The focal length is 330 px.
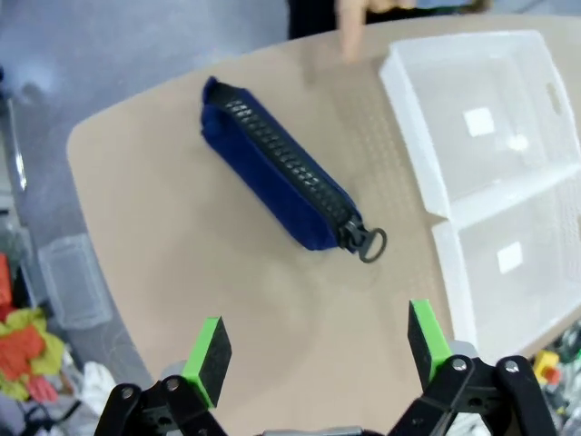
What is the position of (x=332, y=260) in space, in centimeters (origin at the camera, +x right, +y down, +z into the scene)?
(5.0, 4.5, 40.4)

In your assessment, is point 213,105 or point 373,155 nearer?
point 213,105

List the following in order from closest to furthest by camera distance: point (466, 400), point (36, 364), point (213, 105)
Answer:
point (466, 400)
point (213, 105)
point (36, 364)

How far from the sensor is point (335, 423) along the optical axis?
427 millimetres

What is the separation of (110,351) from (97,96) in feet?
3.680

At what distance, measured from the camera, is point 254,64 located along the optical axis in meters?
0.374

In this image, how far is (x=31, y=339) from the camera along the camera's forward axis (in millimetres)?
1011

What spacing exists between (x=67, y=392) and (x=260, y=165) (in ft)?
4.802

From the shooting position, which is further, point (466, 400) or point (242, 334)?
point (242, 334)

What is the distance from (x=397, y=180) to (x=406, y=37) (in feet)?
0.677

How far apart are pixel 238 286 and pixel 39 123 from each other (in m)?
1.484

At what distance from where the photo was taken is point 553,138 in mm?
400

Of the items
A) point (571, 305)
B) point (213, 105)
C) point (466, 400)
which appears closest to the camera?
point (466, 400)

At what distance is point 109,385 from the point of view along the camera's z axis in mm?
1193

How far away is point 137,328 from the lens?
0.386 m

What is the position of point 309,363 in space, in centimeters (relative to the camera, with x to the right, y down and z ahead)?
(2.2, 18.6, 41.3)

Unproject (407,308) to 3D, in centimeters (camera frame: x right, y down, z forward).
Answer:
(15.6, 11.5, 42.1)

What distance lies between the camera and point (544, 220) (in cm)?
43.6

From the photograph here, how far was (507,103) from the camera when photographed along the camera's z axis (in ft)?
1.359

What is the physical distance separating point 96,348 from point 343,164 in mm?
1388

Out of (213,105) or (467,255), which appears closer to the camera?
(213,105)

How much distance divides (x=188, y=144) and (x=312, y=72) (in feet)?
0.583

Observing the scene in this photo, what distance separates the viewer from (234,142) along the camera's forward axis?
35.8 cm
